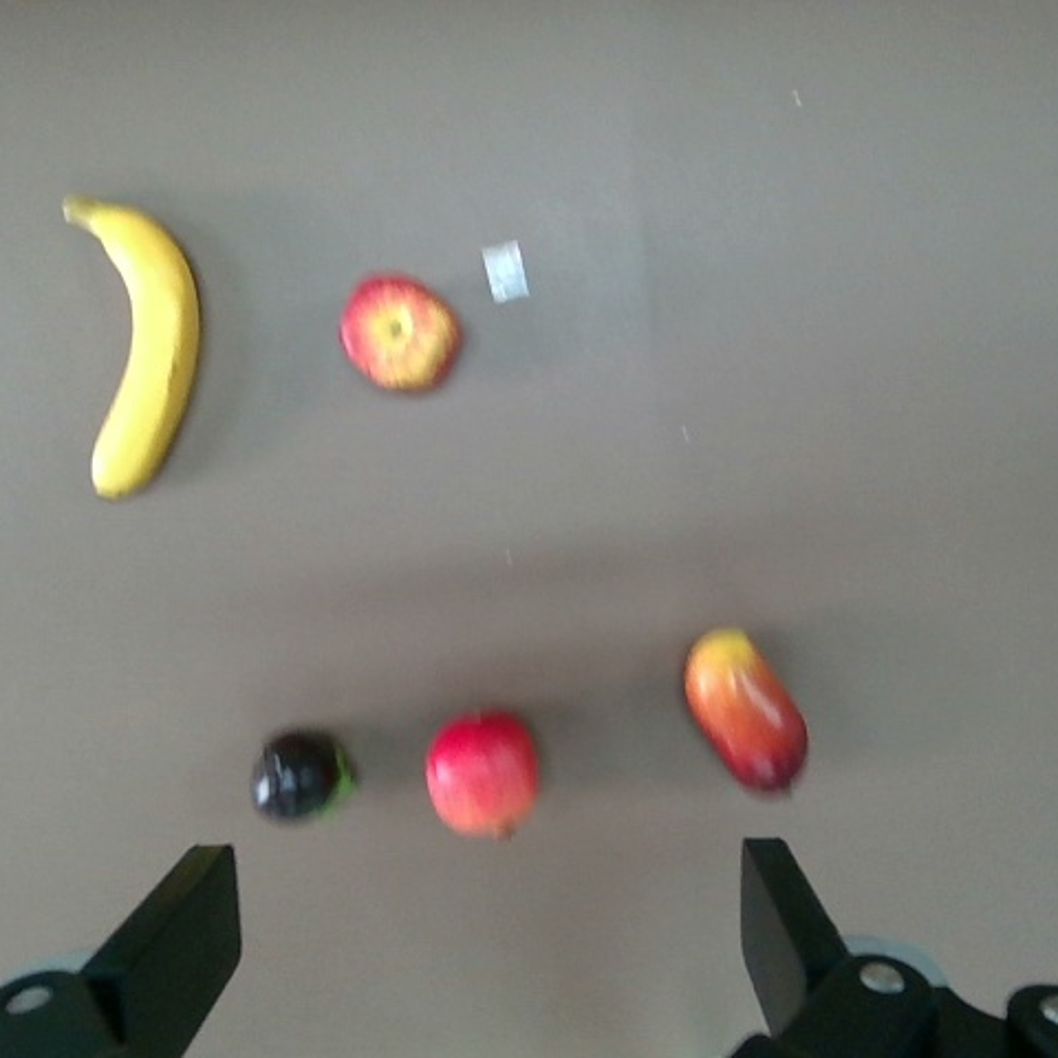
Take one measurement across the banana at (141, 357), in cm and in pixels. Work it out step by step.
Real size ≈ 17.2 cm
Edges: (126, 207), (153, 477)
Size in pixels = √((153 - 126)² + (477 - 207)²) = 271 px
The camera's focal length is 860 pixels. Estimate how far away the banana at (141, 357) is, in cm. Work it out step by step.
Distance from the camera = focal length · real size / size in pixels = 860 · 17.2 / 271 = 54.6 cm
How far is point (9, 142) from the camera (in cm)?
54.3
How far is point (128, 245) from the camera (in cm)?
53.4
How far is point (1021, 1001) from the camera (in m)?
0.100
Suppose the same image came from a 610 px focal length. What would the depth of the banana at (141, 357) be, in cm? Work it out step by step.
Distance from the camera = focal length · real size / size in pixels = 610 · 17.2 / 271 = 38.7 cm
